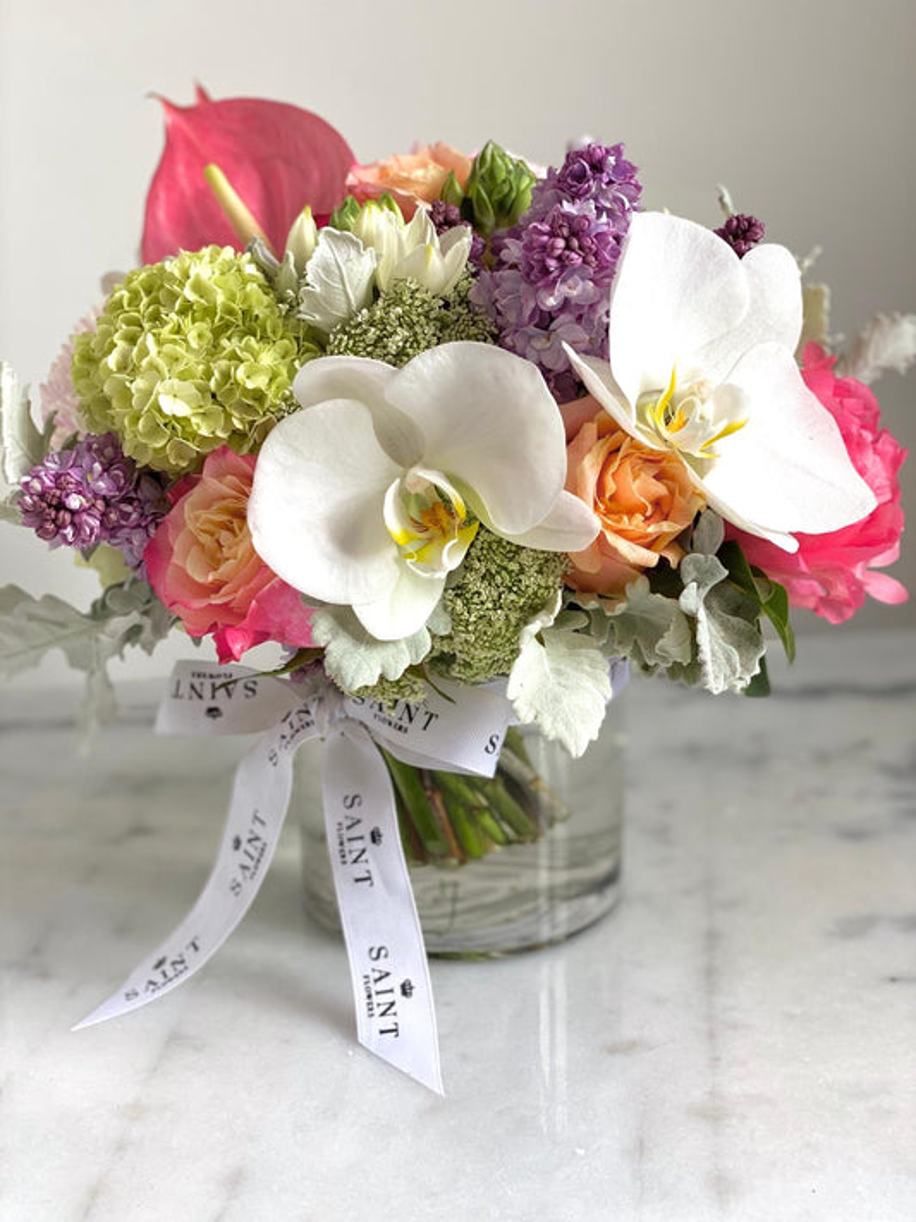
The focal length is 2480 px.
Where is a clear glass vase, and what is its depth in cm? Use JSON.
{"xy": [495, 841], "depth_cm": 86.2}
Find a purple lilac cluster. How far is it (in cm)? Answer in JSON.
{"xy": [561, 263], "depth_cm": 73.2}
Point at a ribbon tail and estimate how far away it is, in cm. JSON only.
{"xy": [378, 908], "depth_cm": 82.4}
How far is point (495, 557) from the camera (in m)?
0.744
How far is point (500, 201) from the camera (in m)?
0.794
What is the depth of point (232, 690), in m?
0.849
